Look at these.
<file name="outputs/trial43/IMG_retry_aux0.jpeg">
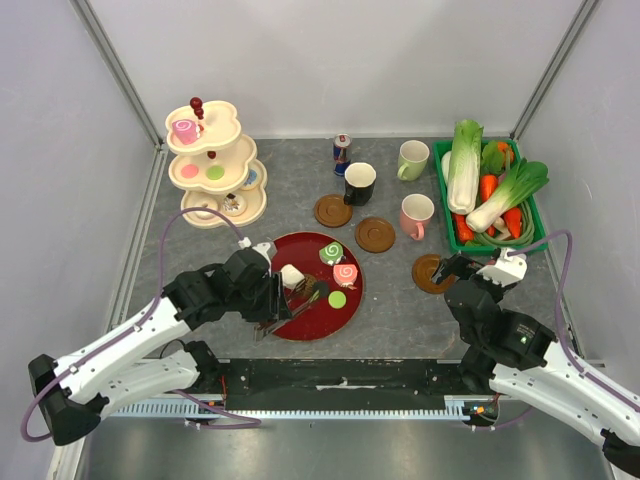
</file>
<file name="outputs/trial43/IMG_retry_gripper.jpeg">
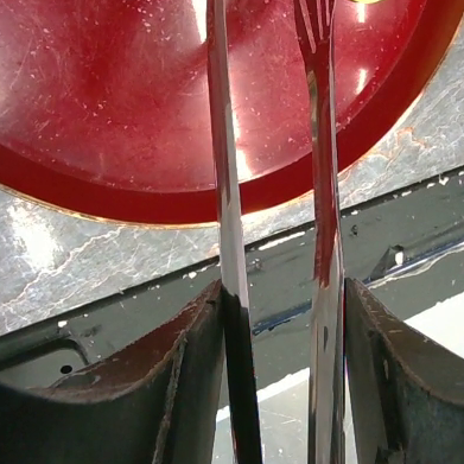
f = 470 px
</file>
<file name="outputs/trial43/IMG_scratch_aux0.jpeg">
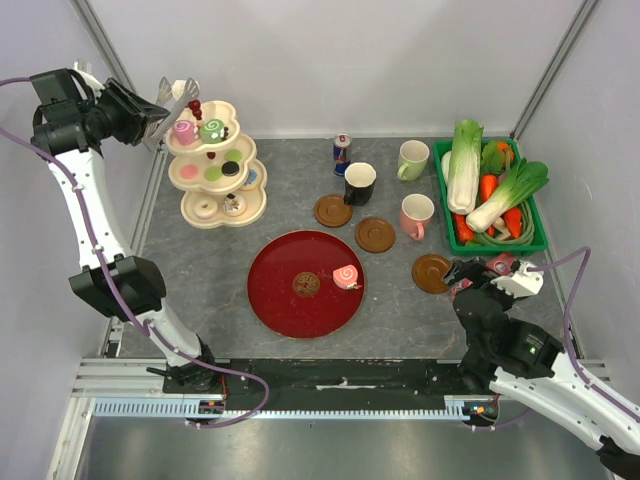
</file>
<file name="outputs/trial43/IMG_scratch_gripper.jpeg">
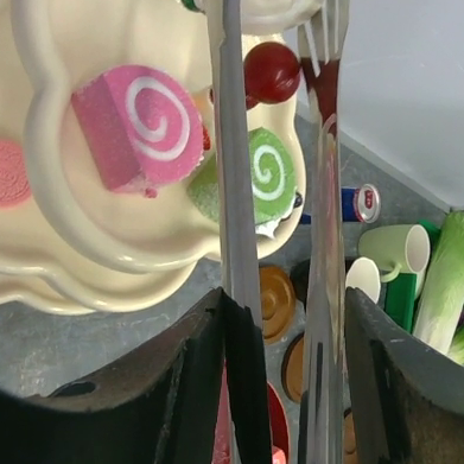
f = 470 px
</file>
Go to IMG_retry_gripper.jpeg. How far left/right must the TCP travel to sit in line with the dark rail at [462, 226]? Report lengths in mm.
It comes to 137mm to the right.
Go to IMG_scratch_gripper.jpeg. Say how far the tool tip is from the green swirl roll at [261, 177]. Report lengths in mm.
132mm.
